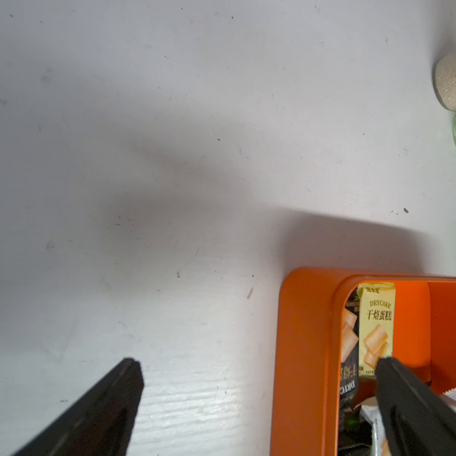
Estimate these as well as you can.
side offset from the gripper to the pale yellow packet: right by 0.095 meters
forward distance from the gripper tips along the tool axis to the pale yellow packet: 0.099 meters
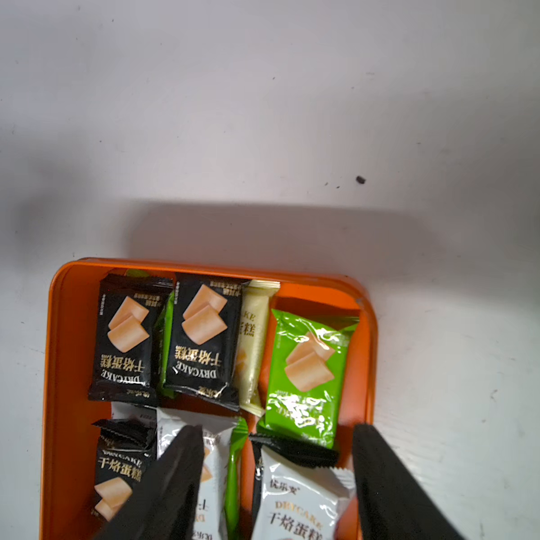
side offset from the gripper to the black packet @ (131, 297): left by 0.091 meters
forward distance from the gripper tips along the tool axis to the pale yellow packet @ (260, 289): 0.101 meters
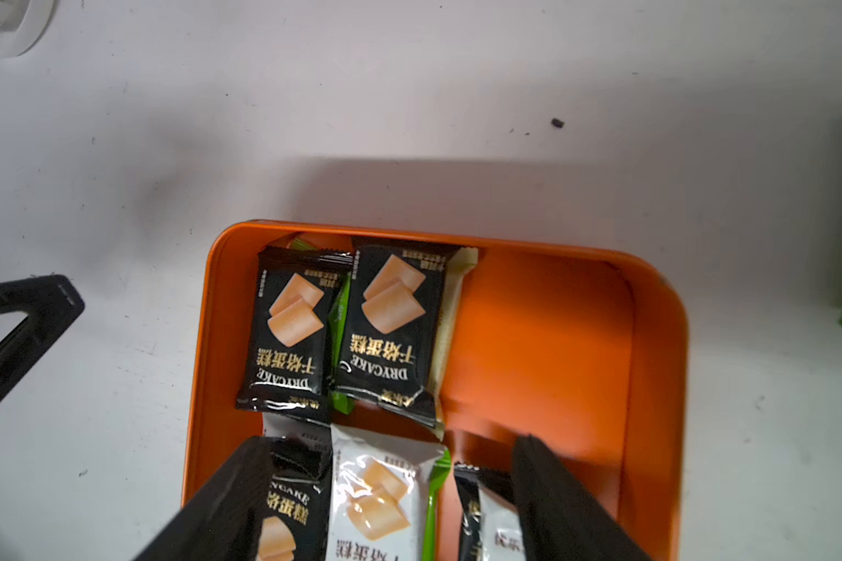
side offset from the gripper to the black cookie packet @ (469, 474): right by 0.035 meters
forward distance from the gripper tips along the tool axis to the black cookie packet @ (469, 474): 0.040 meters
